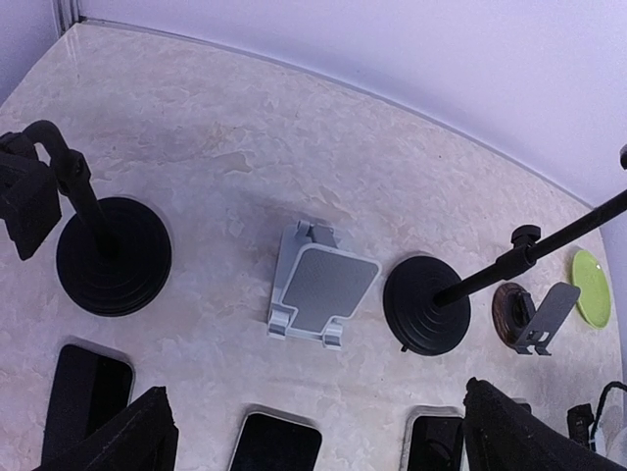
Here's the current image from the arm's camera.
Query: Describe the move, relative to the hand, that would put the fingertips at the dark phone at pixel (272, 444). Use cm.
Result: Left by 3.6cm, then down by 18.1cm, then forward by 8.9cm.
